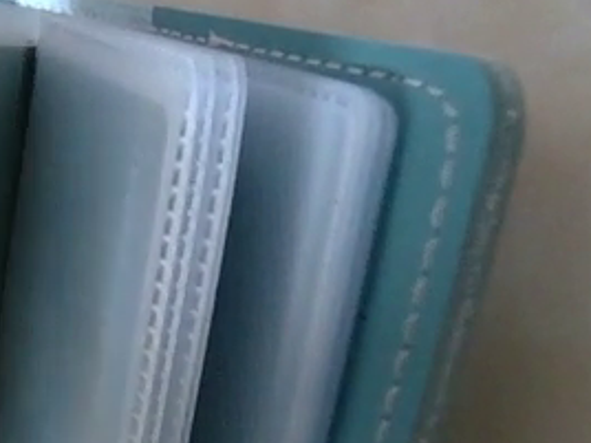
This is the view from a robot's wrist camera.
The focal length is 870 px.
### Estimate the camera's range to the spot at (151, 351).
7.8 cm

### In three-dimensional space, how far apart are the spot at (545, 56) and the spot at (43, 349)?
6.1 cm

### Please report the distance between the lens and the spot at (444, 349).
7.0 cm

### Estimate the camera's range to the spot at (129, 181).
8.1 cm

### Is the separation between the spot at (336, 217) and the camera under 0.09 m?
Yes

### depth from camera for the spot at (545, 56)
8.3 cm

